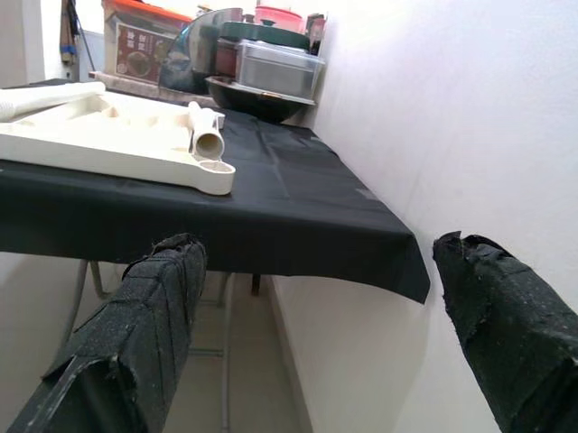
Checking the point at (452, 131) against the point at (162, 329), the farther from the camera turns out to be the point at (452, 131).
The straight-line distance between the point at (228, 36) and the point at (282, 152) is 23.0 inches.
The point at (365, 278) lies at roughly 23.2 inches from the camera.
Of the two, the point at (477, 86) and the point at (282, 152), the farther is the point at (282, 152).
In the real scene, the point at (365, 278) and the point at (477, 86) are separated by 12.6 inches, point to point.
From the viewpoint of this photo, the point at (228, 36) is 48.3 inches away.
